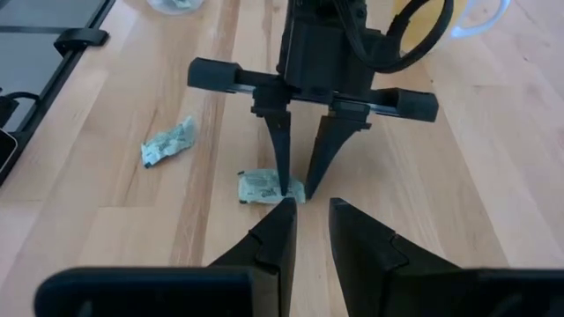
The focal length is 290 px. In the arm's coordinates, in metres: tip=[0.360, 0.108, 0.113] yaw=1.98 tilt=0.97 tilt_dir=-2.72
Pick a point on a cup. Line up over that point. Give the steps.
Cup: pixel (424, 18)
Going straight down, the gripper lands at: (301, 280)
Offset right in the picture ≈ 0.141 m
Offset up in the picture ≈ 0.260 m
Picture right, in the arm's axes = (cos(yaw), sin(yaw)) = (cos(1.98), sin(1.98)) = (-0.398, 0.917)
Picture up, in the arm's axes = (-sin(yaw), cos(yaw)) = (-0.917, -0.398)
Move = offset right × picture right + offset up × picture up = 0.141 × (-0.398, 0.917) + 0.260 × (-0.917, -0.398) = (-0.295, 0.026) m
New position = tip + move = (0.360, 0.108) + (-0.295, 0.026) = (0.065, 0.134) m
Distance to move = √((-0.295)² + 0.026²) = 0.296 m
Lined up already (within 0.02 m)? 0.296 ≥ 0.02, so no
